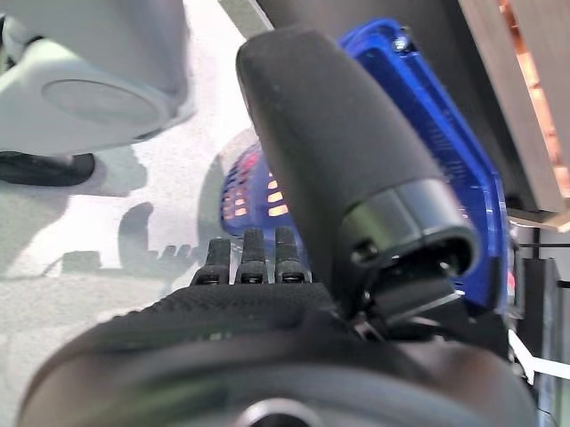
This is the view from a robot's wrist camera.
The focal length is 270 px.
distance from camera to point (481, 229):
37.8 centimetres
